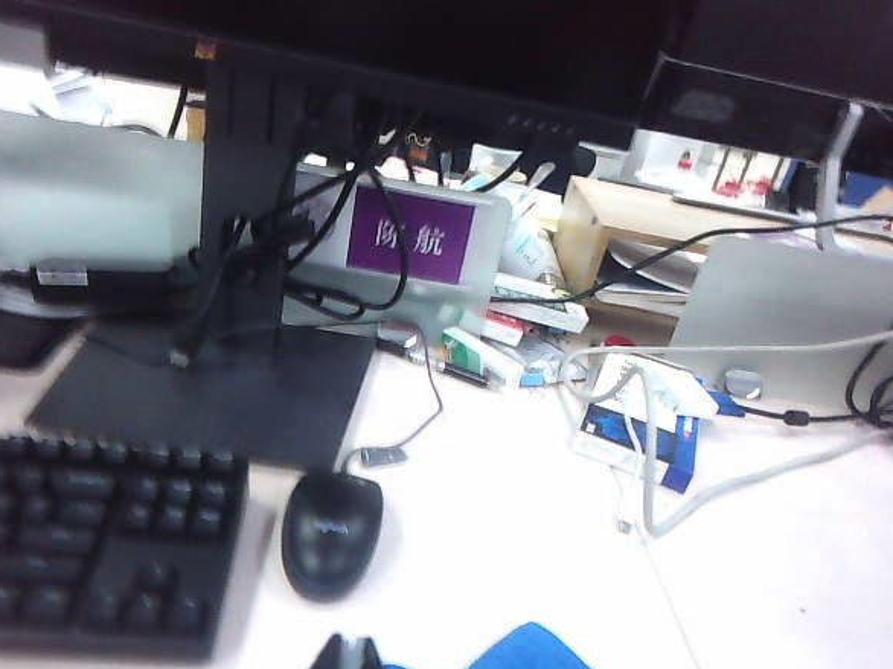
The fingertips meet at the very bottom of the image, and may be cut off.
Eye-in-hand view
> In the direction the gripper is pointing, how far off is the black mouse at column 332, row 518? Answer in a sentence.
To be level with the black mouse at column 332, row 518, the gripper must still advance 26cm.
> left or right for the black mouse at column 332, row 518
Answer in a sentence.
Horizontally, the black mouse at column 332, row 518 is offset from the gripper to the left.
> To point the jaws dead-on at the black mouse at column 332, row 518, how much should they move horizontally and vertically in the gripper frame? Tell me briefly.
Go 5cm to the left and 21cm down.
